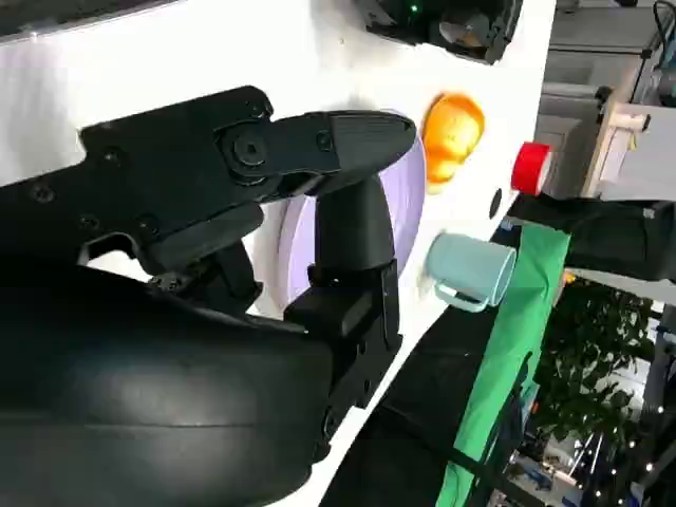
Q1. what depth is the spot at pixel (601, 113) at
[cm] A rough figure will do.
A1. 178 centimeters.

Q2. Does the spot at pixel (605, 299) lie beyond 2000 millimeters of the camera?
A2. Yes.

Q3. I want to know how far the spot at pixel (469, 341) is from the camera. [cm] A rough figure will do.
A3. 97 centimeters.

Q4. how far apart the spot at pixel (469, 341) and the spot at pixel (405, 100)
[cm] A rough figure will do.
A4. 73 centimeters.

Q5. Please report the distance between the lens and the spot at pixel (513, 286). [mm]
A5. 1093 millimeters.

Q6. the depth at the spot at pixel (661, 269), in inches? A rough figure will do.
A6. 50 inches.

